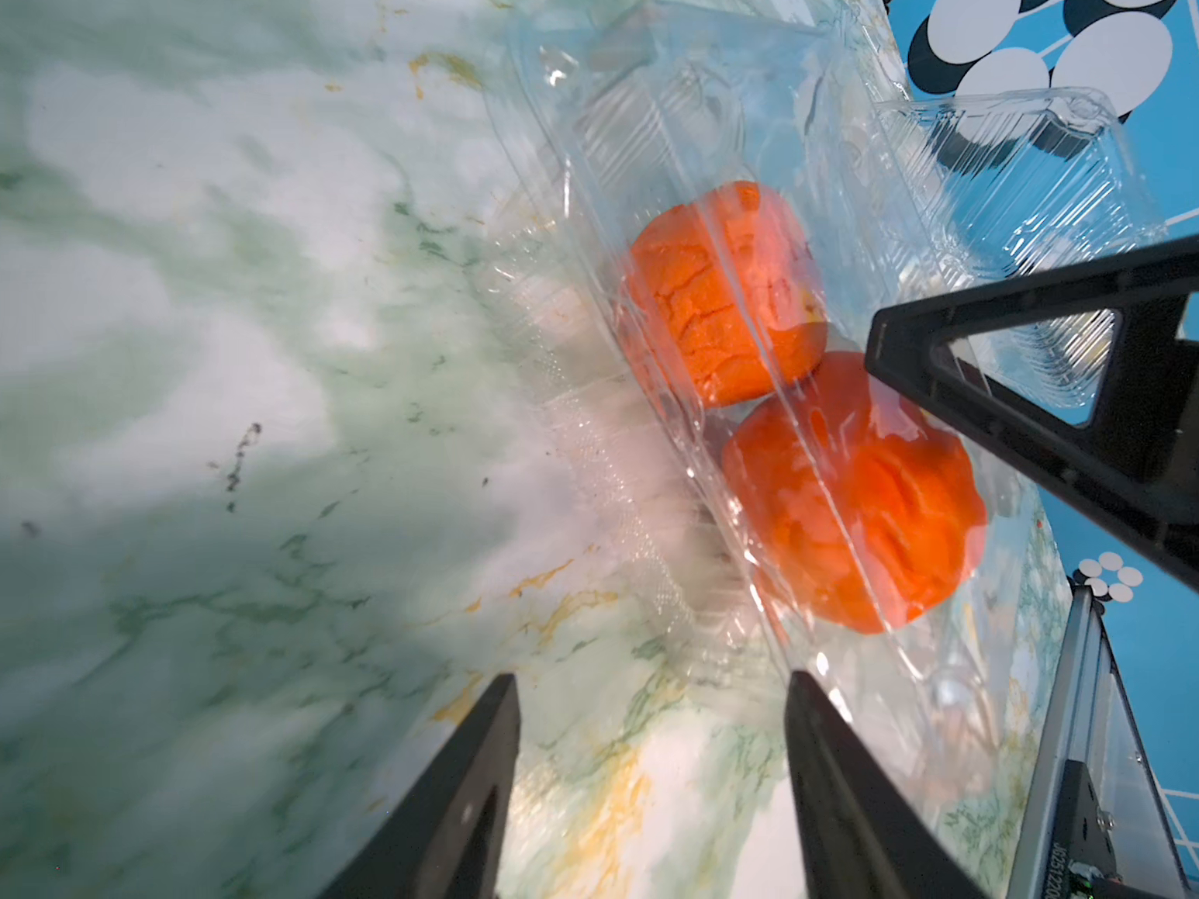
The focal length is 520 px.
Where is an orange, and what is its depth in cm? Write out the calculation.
Pixel: (677, 280)
Edge pixels: (687, 205), (765, 364)
Size in pixels = √((765 - 687)² + (364 - 205)²) = 177 px
True size ≈ 4.6 cm
Depth = focal length · true size / size in pixels = 520 · 4.6 / 177 = 13.5 cm
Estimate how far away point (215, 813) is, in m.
0.083
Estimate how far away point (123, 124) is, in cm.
9.5
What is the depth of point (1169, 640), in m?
0.501
